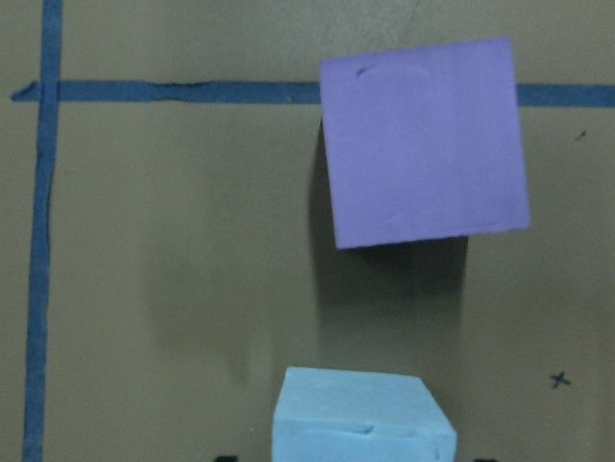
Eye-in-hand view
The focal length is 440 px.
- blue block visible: YES
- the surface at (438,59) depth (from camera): 131 millimeters
